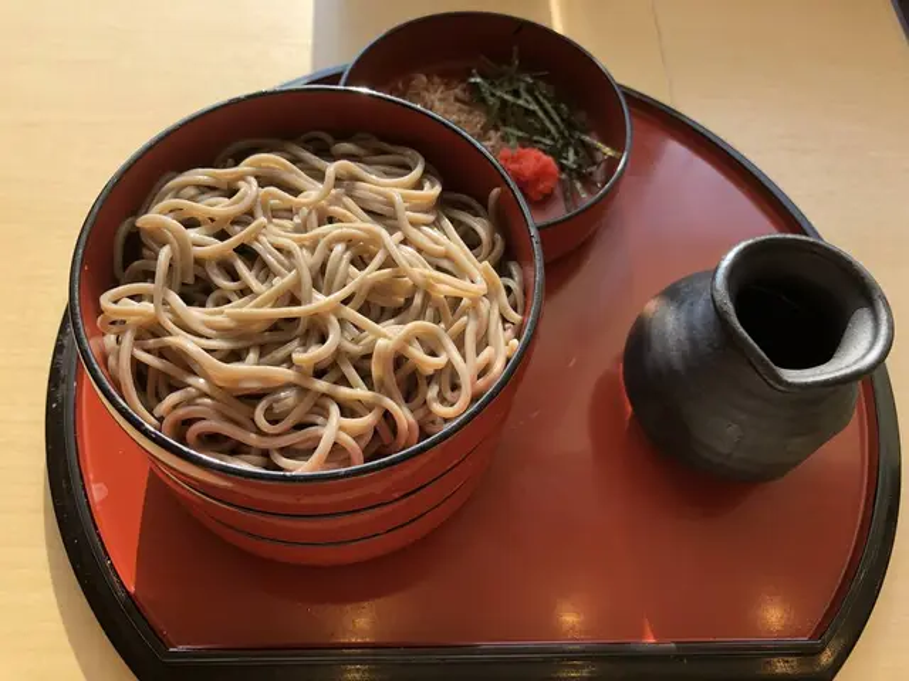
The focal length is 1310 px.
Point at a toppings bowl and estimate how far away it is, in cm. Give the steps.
Location: (514, 108)
Endpoints: (404, 23), (617, 185)
Size in the image = √((617 - 404)² + (185 - 23)²) = 268 px
Physical size ≈ 10.5 cm
Depth = focal length × physical size / size in the image = 1310 × 10.5 / 268 = 51.3 cm
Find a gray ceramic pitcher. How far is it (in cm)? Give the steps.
Location: (757, 355)
Endpoints: (644, 429), (874, 281)
Size in the image = √((874 - 644)² + (429 - 281)²) = 274 px
Physical size ≈ 8.3 cm
Depth = focal length × physical size / size in the image = 1310 × 8.3 / 274 = 39.7 cm
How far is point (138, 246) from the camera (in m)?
0.404
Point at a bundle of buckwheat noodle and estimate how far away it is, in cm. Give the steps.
Location: (307, 302)
Endpoints: (98, 324), (520, 285)
Size in the image = √((520 - 98)² + (324 - 285)²) = 424 px
Physical size ≈ 12.5 cm
Depth = focal length × physical size / size in the image = 1310 × 12.5 / 424 = 38.6 cm
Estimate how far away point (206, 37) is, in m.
0.564
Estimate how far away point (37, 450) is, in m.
0.431
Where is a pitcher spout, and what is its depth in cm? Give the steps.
Location: (803, 311)
Endpoints: (717, 266), (885, 356)
Size in the image = √((885 - 717)² + (356 - 266)²) = 191 px
Physical size ≈ 5.8 cm
Depth = focal length × physical size / size in the image = 1310 × 5.8 / 191 = 39.8 cm
